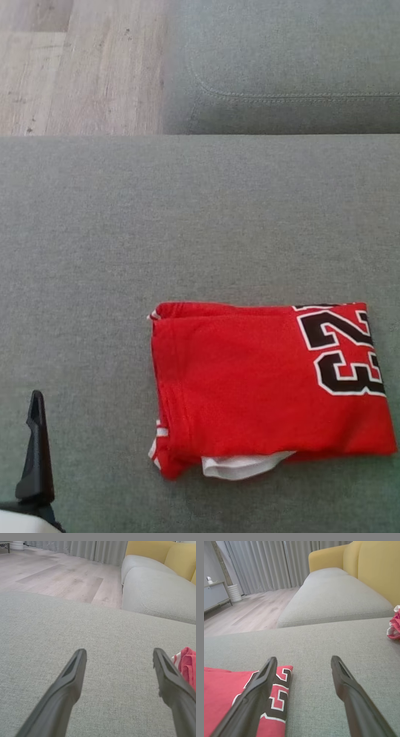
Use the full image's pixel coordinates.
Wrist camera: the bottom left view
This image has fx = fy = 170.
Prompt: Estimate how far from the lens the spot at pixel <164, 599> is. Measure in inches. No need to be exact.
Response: about 27 inches

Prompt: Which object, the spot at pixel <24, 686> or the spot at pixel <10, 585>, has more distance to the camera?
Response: the spot at pixel <10, 585>

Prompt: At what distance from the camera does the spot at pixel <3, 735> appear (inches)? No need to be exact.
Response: about 6 inches

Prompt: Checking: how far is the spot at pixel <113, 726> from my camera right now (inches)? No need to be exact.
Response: about 7 inches

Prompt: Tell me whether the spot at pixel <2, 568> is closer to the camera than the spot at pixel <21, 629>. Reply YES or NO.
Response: NO

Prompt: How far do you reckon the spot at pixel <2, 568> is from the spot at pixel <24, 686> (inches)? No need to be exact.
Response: about 83 inches

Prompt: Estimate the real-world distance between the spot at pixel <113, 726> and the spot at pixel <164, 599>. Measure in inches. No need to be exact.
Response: about 25 inches

